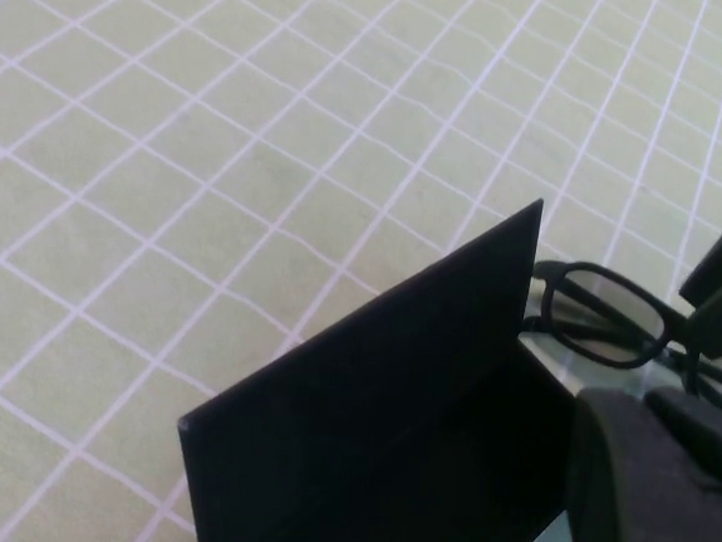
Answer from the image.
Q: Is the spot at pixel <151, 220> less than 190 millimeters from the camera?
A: no
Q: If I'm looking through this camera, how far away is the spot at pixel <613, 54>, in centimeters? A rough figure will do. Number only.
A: 56
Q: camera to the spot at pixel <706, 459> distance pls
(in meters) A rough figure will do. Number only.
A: 0.09
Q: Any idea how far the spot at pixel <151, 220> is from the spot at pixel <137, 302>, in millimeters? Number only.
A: 51
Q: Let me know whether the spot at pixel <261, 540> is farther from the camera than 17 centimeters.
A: yes
